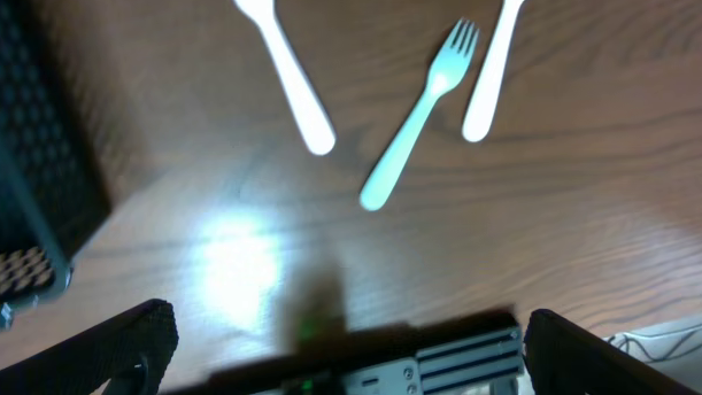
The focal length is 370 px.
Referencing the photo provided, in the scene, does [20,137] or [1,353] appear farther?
[1,353]

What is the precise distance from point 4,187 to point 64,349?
28.6 cm

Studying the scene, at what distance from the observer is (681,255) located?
0.361m

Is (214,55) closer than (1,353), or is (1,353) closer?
(214,55)

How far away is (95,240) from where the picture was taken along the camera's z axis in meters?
0.288

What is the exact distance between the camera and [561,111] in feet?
1.000

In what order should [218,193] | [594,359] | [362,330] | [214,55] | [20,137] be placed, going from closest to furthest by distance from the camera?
[594,359] < [20,137] < [214,55] < [218,193] < [362,330]

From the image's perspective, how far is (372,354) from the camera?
34.6 centimetres

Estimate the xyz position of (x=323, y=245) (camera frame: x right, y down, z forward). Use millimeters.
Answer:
(-23, 40, 312)

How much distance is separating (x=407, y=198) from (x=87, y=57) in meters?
0.254

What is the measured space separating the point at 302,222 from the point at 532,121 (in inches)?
8.06

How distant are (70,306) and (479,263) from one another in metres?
0.348

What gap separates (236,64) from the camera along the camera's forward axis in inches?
10.46

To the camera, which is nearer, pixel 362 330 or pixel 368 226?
pixel 368 226

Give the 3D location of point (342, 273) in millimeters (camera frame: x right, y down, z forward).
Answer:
(-7, 66, 322)

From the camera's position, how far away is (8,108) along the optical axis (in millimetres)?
200

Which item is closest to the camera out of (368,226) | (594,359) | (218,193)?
(594,359)

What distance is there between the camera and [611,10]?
28.7 centimetres

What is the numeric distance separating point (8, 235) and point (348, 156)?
0.264 metres

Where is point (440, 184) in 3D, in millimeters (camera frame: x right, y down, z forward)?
(74, -11, 310)

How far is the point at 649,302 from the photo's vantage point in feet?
1.222

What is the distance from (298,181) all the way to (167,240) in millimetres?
115

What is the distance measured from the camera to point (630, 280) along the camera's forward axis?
362 millimetres
